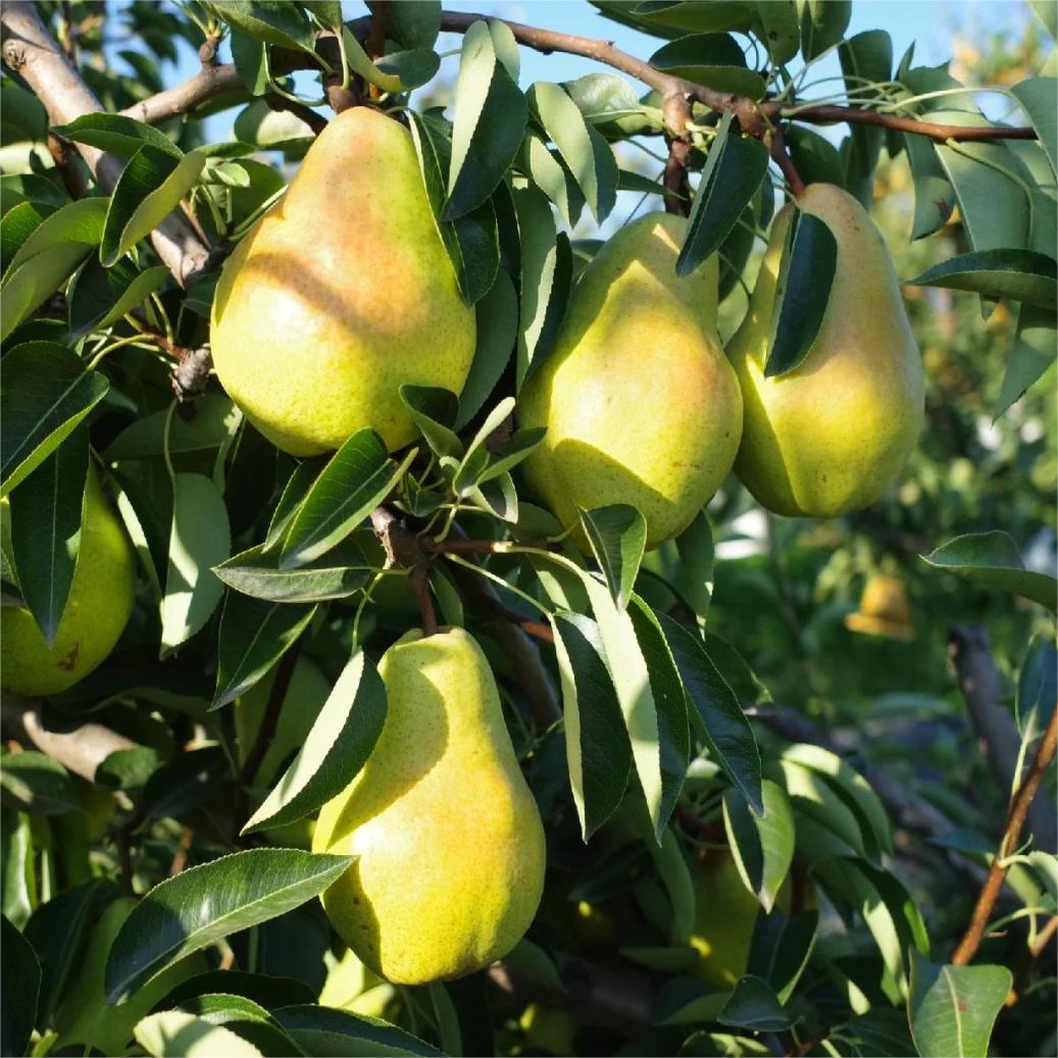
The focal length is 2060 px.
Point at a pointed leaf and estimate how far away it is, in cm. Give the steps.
Location: (211, 908)
Endpoints: (108, 961), (351, 857)
Size in pixels = sqrt((351 - 108)^2 + (961 - 857)^2) = 264 px
Real size ≈ 7.6 cm
Distance from the camera = focal length * real size / size in pixels = 2060 * 7.6 / 264 = 59.3 cm
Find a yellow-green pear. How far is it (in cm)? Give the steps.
Location: (436, 822)
Endpoints: (426, 980), (446, 628)
Size in pixels = sqrt((446 - 426)^2 + (980 - 628)^2) = 353 px
Real size ≈ 10.4 cm
Distance from the camera = focal length * real size / size in pixels = 2060 * 10.4 / 353 = 60.7 cm
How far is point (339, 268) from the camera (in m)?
0.609
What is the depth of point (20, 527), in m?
0.649
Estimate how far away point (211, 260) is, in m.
0.675
